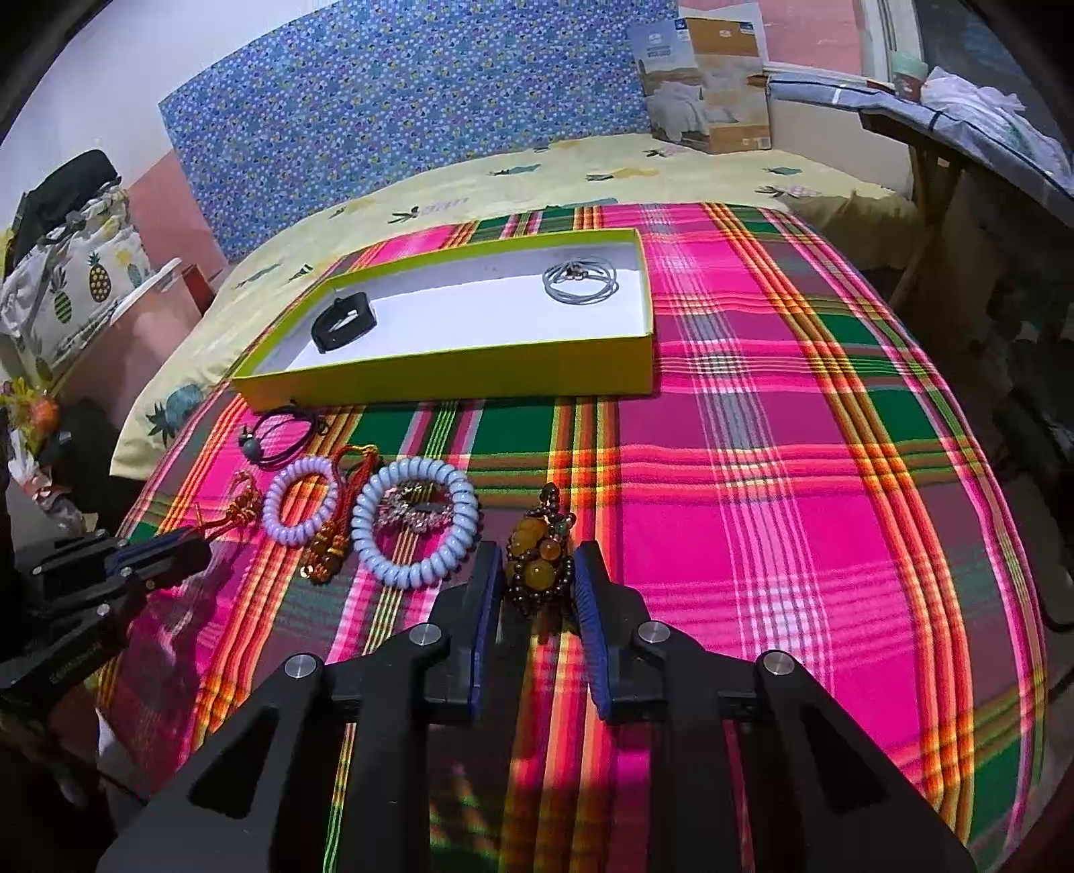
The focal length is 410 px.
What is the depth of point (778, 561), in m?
0.126
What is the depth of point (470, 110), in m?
1.061
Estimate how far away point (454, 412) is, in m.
0.211
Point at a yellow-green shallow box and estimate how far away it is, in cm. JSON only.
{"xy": [468, 322], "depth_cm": 26.8}
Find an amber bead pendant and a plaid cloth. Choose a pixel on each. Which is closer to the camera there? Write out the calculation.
Amber bead pendant: at (538, 562), depth ≈ 11.3 cm
Plaid cloth: at (799, 492), depth ≈ 14.2 cm
Compare the depths: 11.3 < 14.2
Closer: amber bead pendant
